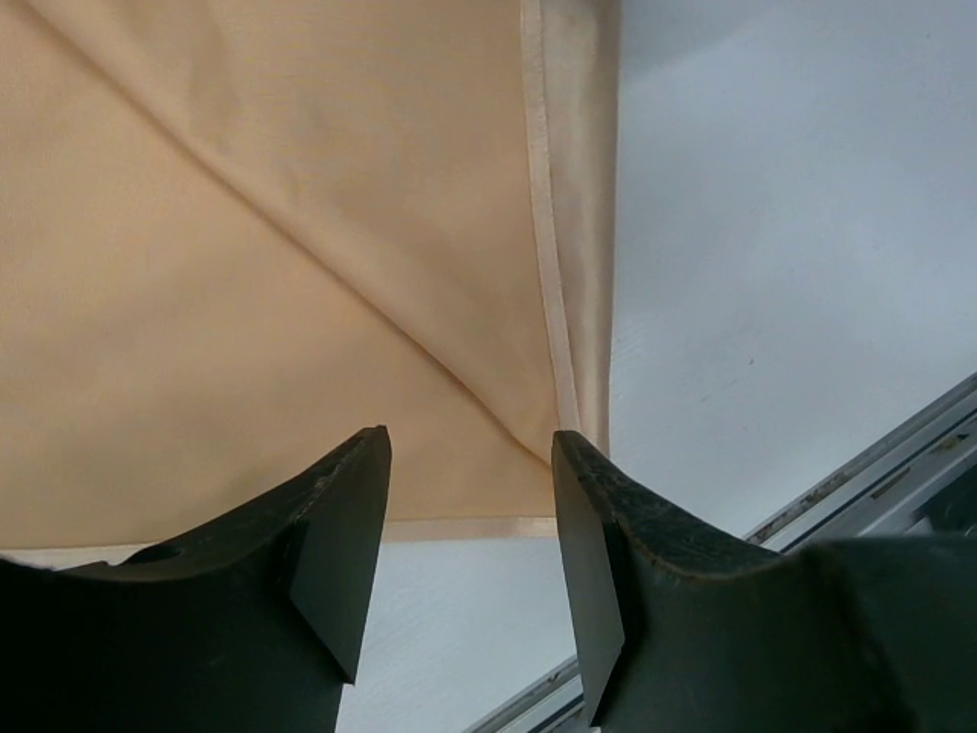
To widen the gripper's gap from the rail at column 902, row 451, is a move to the left or to the right needed? Answer: left
Hey, can you tell whether the napkin at column 306, row 260 is left or right of the gripper in this picture? Answer: left
To bring the rail at column 902, row 451 over to the napkin at column 306, row 260, does the robot need to move it down or up in the image? Answer: up
